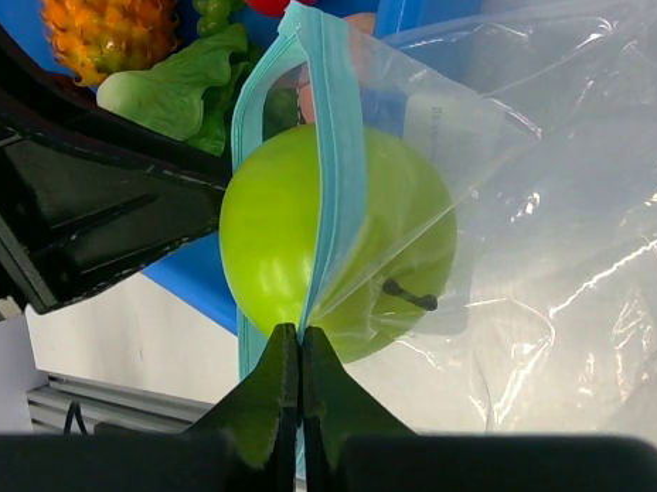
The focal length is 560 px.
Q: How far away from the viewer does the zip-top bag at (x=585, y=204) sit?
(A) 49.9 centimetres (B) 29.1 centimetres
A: (B)
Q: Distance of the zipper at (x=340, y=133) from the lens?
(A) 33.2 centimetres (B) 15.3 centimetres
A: (B)
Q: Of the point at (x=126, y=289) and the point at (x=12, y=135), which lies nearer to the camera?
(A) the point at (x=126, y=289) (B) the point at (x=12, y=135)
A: (B)
